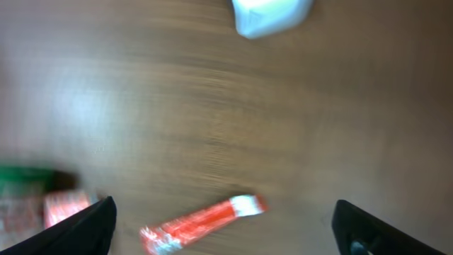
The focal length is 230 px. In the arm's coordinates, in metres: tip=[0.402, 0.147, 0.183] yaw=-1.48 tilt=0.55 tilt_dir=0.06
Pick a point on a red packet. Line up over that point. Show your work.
Red packet: pixel (165, 238)
Going straight down, the gripper lands at: (222, 172)
Gap right in the image ≈ -0.070 m
Gap up in the image ≈ -0.080 m
Image right, in the arm's axes = (cos(yaw), sin(yaw)) = (cos(-1.48), sin(-1.48)) = (0.091, -0.996)
Image up, in the arm's axes = (-sin(yaw), cos(yaw)) = (0.996, 0.091)
Move = gap right × image right + gap up × image up = -0.070 × (0.091, -0.996) + (-0.080) × (0.996, 0.091) = (-0.086, 0.062) m
Target = tip + move = (0.402, 0.147) + (-0.086, 0.062) = (0.316, 0.209) m
Distance to move = √((-0.086)² + 0.062²) = 0.106 m
Already lined up (within 0.02 m)? 0.106 ≥ 0.02, so no
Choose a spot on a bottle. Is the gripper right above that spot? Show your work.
Bottle: pixel (266, 17)
Going straight down, the gripper lands at: (222, 172)
Gap right in the image ≈ 0.053 m
Gap up in the image ≈ 0.193 m
Image right, in the arm's axes = (cos(yaw), sin(yaw)) = (cos(-1.48), sin(-1.48)) = (0.091, -0.996)
Image up, in the arm's axes = (-sin(yaw), cos(yaw)) = (0.996, 0.091)
Move = gap right × image right + gap up × image up = 0.053 × (0.091, -0.996) + 0.193 × (0.996, 0.091) = (0.197, -0.035) m
Target = tip + move = (0.402, 0.147) + (0.197, -0.035) = (0.599, 0.112) m
Distance to move = √(0.197² + (-0.035)²) = 0.200 m
Lined up (within 0.02 m)? 0.200 ≥ 0.02, so no
